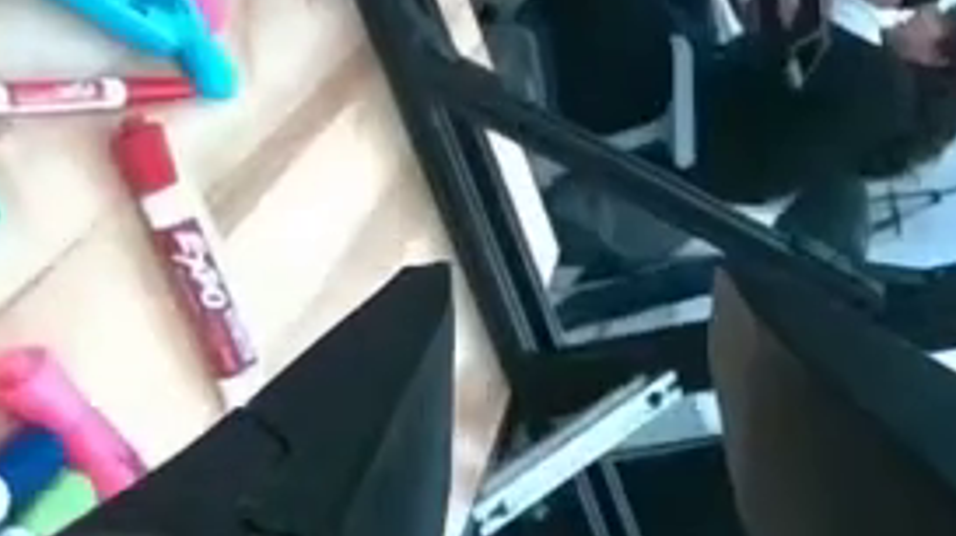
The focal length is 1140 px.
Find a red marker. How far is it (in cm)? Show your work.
Pixel: (176, 215)
Opposite edges: (130, 119), (244, 371)
Size in pixels = √((244 - 130)² + (371 - 119)²) = 277 px
Physical size ≈ 10.5 cm
Distance = focal length · physical size / size in pixels = 1140 · 10.5 / 277 = 43.2 cm
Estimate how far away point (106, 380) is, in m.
0.383
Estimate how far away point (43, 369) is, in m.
0.339
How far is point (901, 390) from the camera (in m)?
0.077
